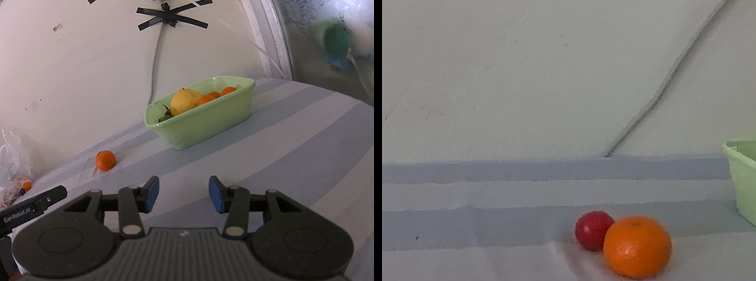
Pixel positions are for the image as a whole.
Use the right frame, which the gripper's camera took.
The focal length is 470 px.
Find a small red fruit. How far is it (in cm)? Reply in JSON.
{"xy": [593, 229], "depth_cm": 27.8}
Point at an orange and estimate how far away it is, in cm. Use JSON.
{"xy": [637, 248], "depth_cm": 25.2}
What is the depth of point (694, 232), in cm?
32.6
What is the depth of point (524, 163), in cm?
43.9
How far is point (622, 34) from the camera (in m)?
0.444
